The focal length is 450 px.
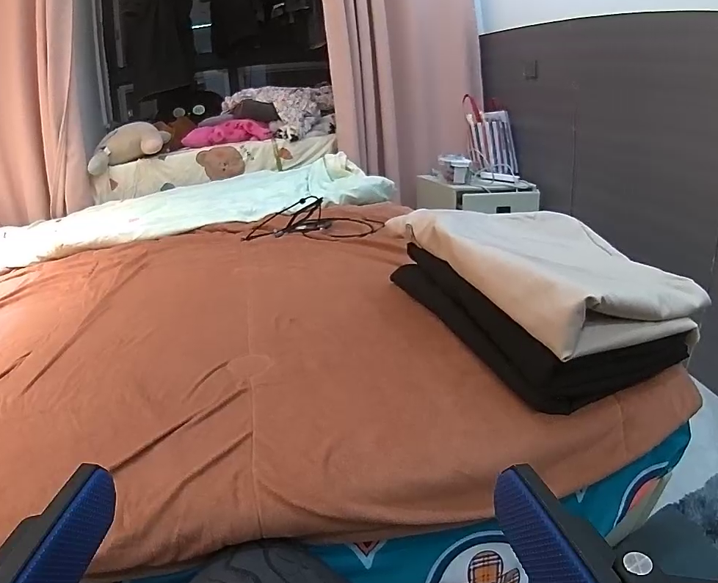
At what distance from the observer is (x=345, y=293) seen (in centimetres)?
67.4

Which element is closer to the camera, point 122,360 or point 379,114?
point 122,360

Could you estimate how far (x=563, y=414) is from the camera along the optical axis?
1.361ft

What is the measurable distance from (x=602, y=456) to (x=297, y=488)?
31.5cm

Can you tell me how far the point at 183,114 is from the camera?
5.627 feet

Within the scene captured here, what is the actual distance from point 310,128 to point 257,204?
0.588 meters

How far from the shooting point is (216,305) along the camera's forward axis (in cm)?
64.3

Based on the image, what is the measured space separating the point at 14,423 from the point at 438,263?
0.532 m

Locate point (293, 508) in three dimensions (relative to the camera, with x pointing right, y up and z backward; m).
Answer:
(-0.049, -0.168, -0.326)

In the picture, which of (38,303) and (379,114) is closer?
(38,303)

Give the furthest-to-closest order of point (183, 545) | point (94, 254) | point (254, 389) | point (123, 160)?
point (123, 160) → point (94, 254) → point (254, 389) → point (183, 545)

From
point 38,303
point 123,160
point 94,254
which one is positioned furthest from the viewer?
point 123,160

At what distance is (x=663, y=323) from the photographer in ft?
1.357

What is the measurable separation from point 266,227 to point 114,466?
74.8 cm

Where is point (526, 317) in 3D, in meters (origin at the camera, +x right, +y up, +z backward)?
(0.155, -0.022, -0.403)

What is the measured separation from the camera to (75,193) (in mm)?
1305

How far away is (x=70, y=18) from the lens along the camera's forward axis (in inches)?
42.66

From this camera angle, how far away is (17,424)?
1.216 ft

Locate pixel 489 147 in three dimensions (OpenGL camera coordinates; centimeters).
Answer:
(48.6, 53.6, -159.2)

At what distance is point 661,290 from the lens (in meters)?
0.426

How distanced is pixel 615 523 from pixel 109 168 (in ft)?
5.486

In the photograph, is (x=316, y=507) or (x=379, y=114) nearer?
(x=316, y=507)

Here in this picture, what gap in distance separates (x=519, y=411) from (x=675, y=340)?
22.6 cm
